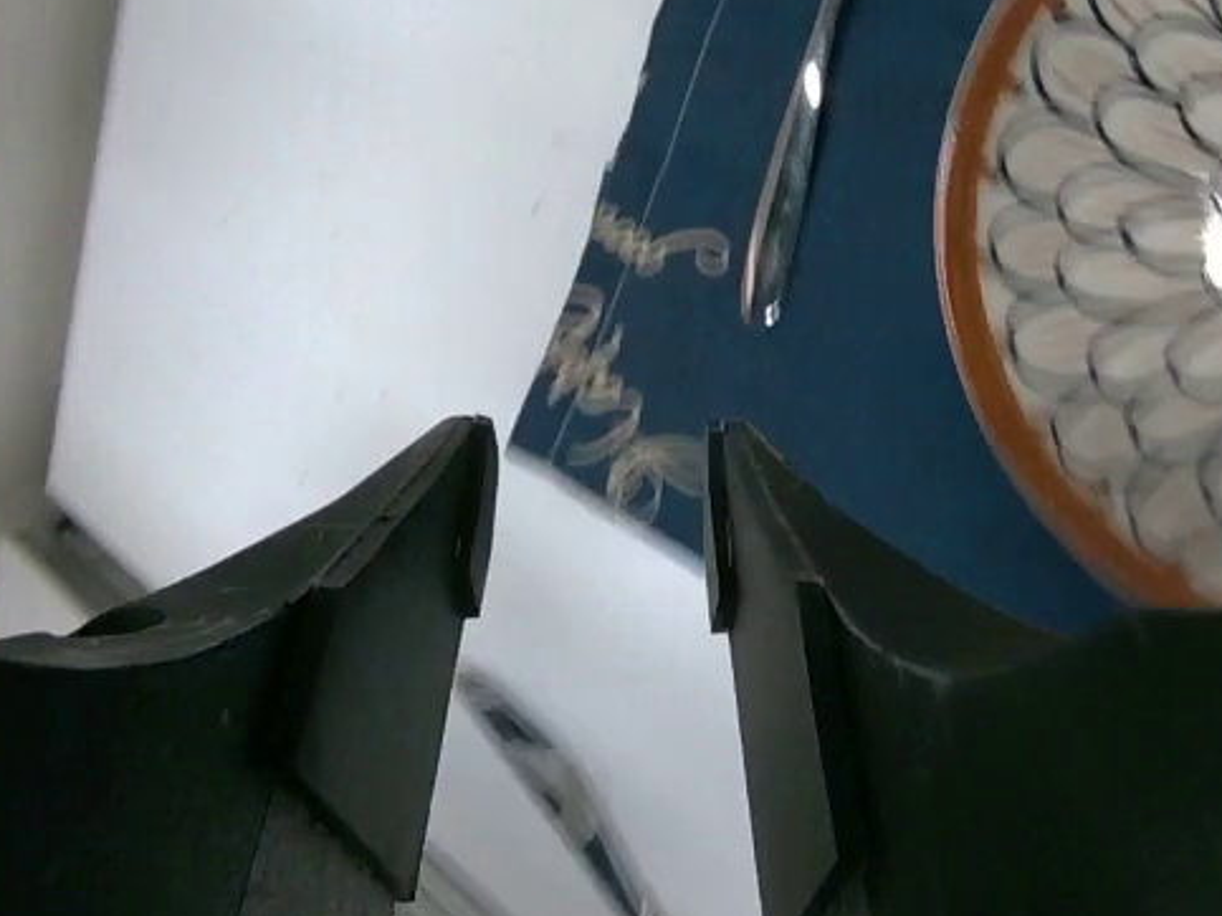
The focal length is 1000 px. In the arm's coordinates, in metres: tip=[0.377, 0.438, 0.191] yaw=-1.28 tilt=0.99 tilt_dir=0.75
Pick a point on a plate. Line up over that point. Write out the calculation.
Plate: pixel (1182, 165)
Where the gripper would land: (940, 374)
Error right in the image ≈ 0.061 m
Error up in the image ≈ 0.055 m
Image right, in the arm's axes = (cos(yaw), sin(yaw)) = (cos(-1.28), sin(-1.28)) = (0.287, -0.958)
Image up, in the arm's axes = (-sin(yaw), cos(yaw)) = (0.958, 0.287)
Move = error right × image right + error up × image up = 0.061 × (0.287, -0.958) + 0.055 × (0.958, 0.287) = (0.070, -0.043) m
Target = tip + move = (0.377, 0.438) + (0.070, -0.043) = (0.447, 0.395) m
Length of the move = √(0.070² + (-0.043)²) = 0.082 m
Lined up before moving (within 0.02 m)? 0.082 ≥ 0.02, so no
